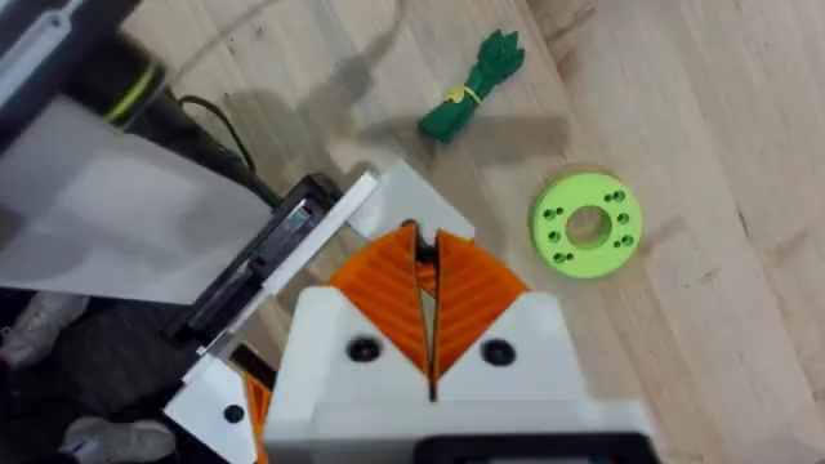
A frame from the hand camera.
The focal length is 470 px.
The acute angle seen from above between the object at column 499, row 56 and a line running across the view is 48 degrees.
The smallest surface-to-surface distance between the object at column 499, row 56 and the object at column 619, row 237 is 3.3 in.
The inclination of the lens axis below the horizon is 77 degrees.
